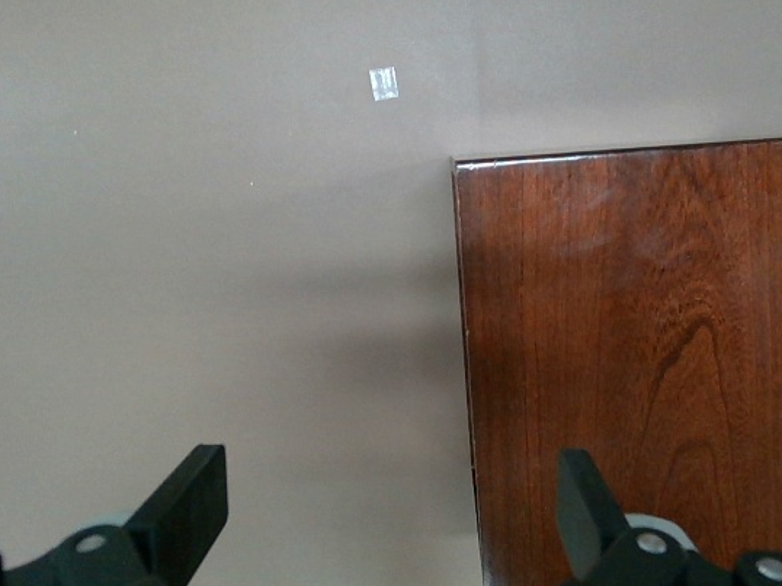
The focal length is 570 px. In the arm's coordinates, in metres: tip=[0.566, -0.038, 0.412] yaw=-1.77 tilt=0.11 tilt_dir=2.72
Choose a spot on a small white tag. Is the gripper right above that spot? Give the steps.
Small white tag: pixel (384, 85)
Where the gripper would land: (428, 229)
Gap right in the image ≈ -0.041 m
Gap up in the image ≈ 0.142 m
Image right, in the arm's axes = (cos(yaw), sin(yaw)) = (cos(-1.77), sin(-1.77)) = (-0.198, -0.980)
Image up, in the arm's axes = (-sin(yaw), cos(yaw)) = (0.980, -0.198)
Move = gap right × image right + gap up × image up = -0.041 × (-0.198, -0.980) + 0.142 × (0.980, -0.198) = (0.147, 0.012) m
Goal = tip + move = (0.566, -0.038) + (0.147, 0.012) = (0.713, -0.026) m
Distance to move = √(0.147² + 0.012²) = 0.147 m
Lined up (within 0.02 m)? 0.147 ≥ 0.02, so no
